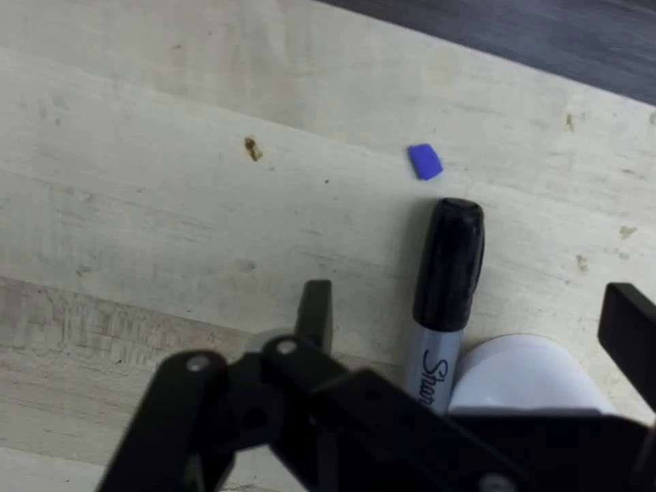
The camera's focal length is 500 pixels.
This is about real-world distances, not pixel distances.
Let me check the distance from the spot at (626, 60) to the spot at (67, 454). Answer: 29.8cm
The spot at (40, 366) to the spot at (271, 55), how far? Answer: 17.1cm
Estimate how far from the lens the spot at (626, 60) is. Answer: 17.3cm
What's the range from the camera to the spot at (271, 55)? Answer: 18.1cm
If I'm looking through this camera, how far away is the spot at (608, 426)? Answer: 8.9cm
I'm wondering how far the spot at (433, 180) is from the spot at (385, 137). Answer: 2.5cm
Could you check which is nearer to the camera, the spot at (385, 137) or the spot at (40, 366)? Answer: the spot at (385, 137)
